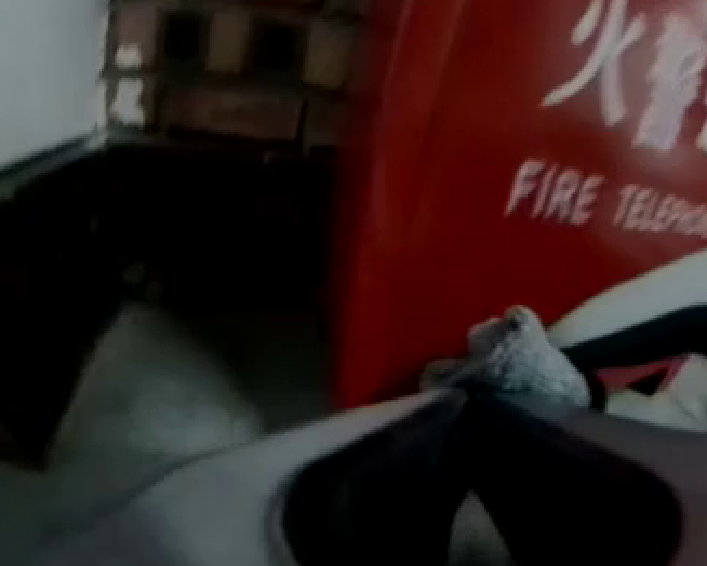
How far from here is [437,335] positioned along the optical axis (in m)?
0.133

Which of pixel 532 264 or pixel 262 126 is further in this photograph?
pixel 262 126

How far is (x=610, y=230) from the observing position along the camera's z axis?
117 millimetres

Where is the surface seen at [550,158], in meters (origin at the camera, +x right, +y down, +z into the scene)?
(0.068, -0.044, 0.095)

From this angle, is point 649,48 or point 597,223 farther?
point 597,223

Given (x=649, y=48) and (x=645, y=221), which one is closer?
(x=649, y=48)

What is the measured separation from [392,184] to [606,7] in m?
0.099

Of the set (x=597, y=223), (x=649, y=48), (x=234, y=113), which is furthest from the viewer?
(x=234, y=113)

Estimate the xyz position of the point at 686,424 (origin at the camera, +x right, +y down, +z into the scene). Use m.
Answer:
(0.308, 0.160, 0.207)

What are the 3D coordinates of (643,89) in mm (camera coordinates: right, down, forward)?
(110, -76, 80)

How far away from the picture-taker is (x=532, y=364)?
8.8 centimetres

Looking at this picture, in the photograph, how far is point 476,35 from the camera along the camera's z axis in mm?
71

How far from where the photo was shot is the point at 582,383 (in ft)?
0.300

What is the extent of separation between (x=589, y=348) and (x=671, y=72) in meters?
0.124

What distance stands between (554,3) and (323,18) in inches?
8.35

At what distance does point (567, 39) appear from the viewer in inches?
2.80

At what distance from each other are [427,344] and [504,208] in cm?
6.5

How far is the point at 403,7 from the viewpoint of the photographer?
69 millimetres

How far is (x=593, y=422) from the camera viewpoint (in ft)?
0.226

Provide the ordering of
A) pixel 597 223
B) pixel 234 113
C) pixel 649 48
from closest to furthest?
pixel 649 48, pixel 597 223, pixel 234 113

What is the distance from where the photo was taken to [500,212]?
4.15 inches

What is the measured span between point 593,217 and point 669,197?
59 millimetres

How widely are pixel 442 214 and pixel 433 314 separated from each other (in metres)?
0.042
